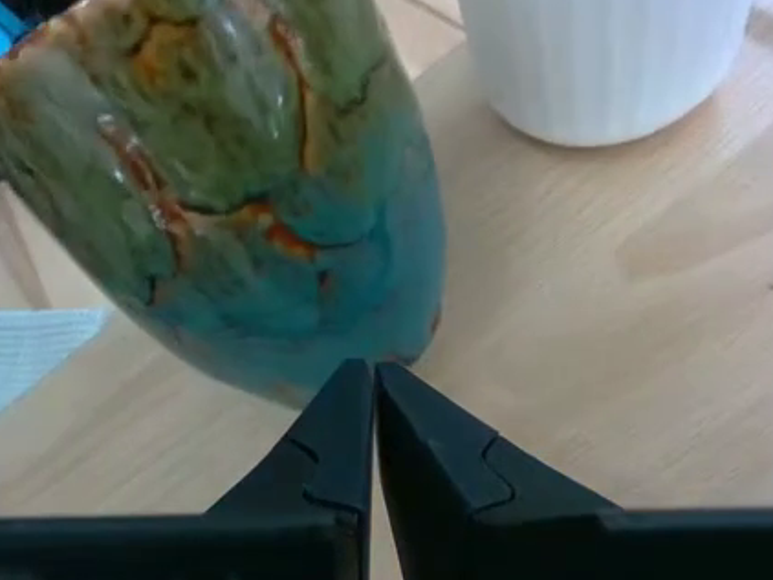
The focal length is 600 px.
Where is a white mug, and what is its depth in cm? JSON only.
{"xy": [601, 32], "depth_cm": 15.9}
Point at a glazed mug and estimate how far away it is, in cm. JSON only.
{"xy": [195, 119], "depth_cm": 11.0}
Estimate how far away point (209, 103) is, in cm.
10.8
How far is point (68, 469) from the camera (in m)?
0.233
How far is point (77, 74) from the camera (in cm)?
10.5
